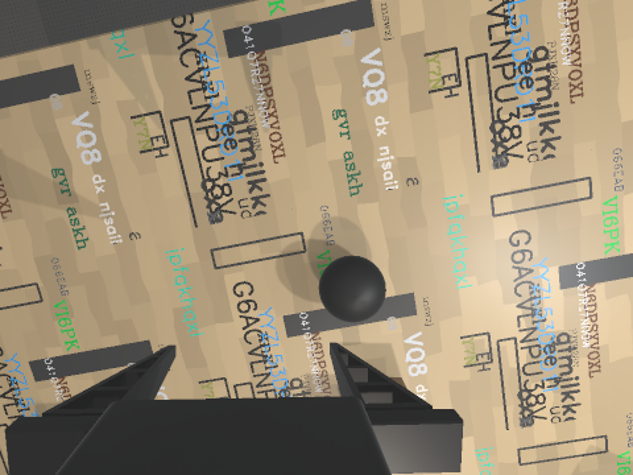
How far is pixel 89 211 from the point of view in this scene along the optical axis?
253 millimetres

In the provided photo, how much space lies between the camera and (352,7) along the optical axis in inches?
9.48

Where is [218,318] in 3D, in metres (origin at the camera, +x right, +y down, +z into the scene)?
(-0.071, 0.059, 0.271)

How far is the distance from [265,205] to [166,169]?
7.1 centimetres

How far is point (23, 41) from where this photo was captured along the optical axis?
97.7cm

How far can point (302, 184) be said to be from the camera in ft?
0.846

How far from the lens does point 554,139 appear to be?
0.262 metres

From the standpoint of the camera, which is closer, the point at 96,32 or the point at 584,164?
the point at 584,164

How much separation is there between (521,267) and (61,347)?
335 mm

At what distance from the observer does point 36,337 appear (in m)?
0.266

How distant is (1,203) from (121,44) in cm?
13.7

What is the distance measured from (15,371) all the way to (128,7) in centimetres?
104.2

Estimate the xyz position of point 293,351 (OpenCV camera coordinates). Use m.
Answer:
(-0.018, 0.083, 0.279)

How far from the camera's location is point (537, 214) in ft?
0.888

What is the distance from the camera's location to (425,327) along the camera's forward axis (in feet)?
0.921
